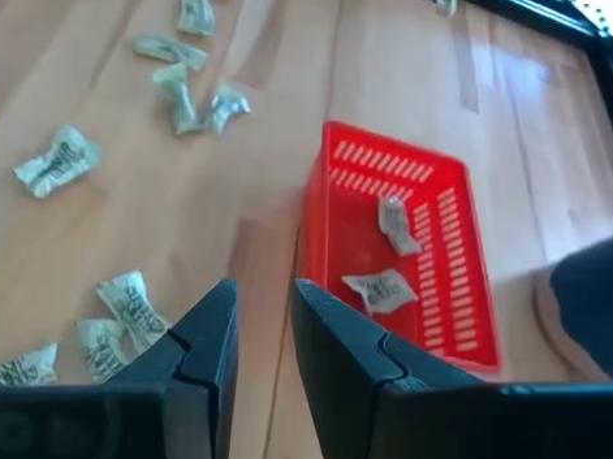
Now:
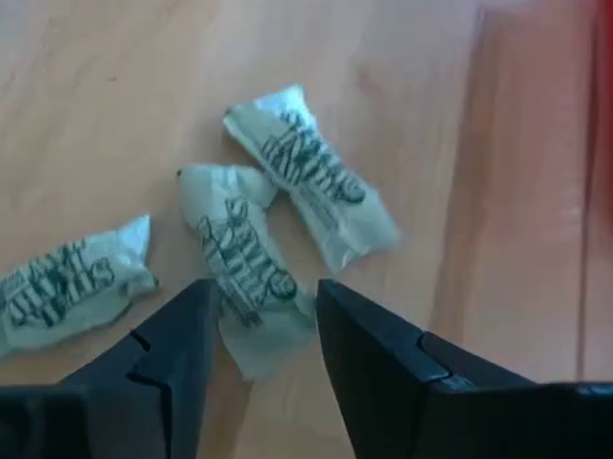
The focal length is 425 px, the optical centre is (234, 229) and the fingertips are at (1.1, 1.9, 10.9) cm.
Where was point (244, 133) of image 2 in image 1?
[107, 297]
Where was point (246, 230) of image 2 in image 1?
[108, 351]
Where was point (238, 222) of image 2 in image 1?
[104, 347]
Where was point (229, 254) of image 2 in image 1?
[99, 363]
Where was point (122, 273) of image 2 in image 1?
[42, 373]
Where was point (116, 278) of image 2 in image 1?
[38, 376]
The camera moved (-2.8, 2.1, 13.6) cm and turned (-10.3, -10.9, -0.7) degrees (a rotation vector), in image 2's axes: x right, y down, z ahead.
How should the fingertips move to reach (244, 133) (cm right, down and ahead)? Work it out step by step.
Match in image 1: (107, 297)
Lens distortion: small
Corrected for the turn = (107, 297) rotated by (10.3, 10.9, 0.7) degrees = (192, 218)
Disparity in y = 218 - 133 = 85 px
Pixels from centre = 218 - 229 = -11 px
Depth = (focal length * move down - pixels from centre * move ahead) / disparity = (425 * 2.1 - (-11) * 13.6) / 85 = (892.5 - (-149.6)) / 85 = 1042.1 / 85 = 12.3 cm
Right of the camera = (x - centre x) * depth / focal length = (244 - 234) * 12.3 / 425 = 0.3 cm
Down from the camera = (y - centre y) * depth / focal length = (133 - 229) * 12.3 / 425 = -2.8 cm
Offset = (right, down, depth) - fingertips = (0.3, -2.8, 12.3) - (1.1, 1.9, 10.9) = (-0.8, -4.7, 1.4) cm
Would the fingertips close on that exact spot? no
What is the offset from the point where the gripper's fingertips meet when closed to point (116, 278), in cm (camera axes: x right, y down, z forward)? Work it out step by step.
Match in image 1: (38, 376)
Lens distortion: small, but the point shifts too little to triangulate reliably
Depth ≈ 10.3 cm
Right of the camera = (x - centre x) * depth / focal length = (116 - 234) * 10.3 / 425 = -2.9 cm
Down from the camera = (y - centre y) * depth / focal length = (278 - 229) * 10.3 / 425 = 1.2 cm
Offset = (right, down, depth) - fingertips = (-2.9, 1.2, 10.3) - (1.1, 1.9, 10.9) = (-4.0, -0.7, -0.6) cm
Would the fingertips close on that exact spot? maybe
